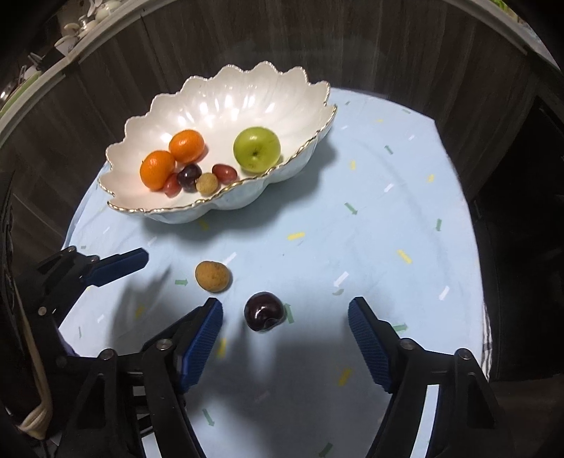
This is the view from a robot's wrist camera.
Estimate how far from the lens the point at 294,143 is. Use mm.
227mm.

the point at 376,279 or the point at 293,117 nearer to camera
The point at 376,279.

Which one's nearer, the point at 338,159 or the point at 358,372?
The point at 358,372.

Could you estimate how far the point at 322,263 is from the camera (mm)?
177mm.

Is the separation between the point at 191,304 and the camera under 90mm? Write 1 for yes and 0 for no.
0

